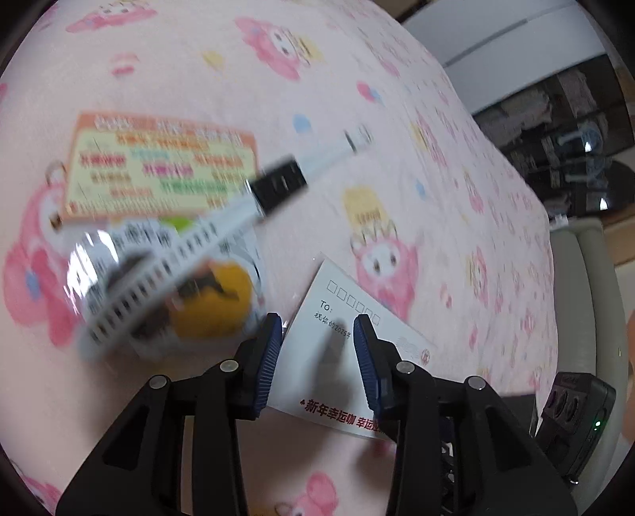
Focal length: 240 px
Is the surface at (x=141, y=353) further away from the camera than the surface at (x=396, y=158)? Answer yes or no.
no
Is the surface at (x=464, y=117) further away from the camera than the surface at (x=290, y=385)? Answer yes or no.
yes
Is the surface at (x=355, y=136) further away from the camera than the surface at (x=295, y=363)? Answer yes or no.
yes
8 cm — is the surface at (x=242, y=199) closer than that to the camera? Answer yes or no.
no
